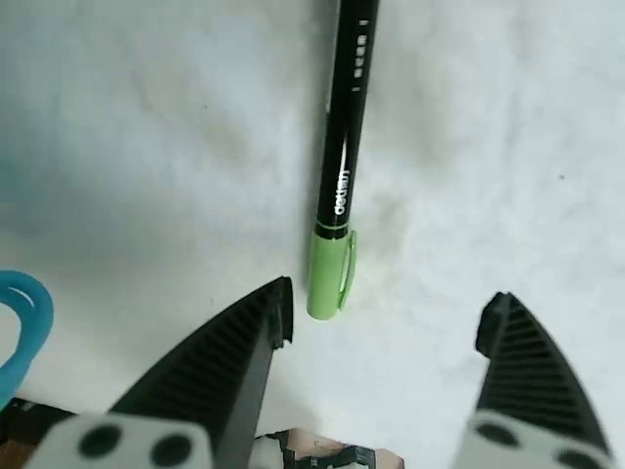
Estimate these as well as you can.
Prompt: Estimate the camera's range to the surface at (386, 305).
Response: Around 0.196 m.

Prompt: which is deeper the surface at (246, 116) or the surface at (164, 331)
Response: The surface at (164, 331).

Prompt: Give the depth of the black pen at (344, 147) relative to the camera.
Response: Around 0.148 m.

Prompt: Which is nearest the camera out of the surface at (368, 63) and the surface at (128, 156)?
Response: The surface at (368, 63).

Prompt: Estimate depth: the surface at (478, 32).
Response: Around 0.130 m.

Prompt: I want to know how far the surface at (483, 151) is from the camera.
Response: Around 0.152 m.

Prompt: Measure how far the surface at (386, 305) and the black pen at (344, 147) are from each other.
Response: Around 0.081 m.

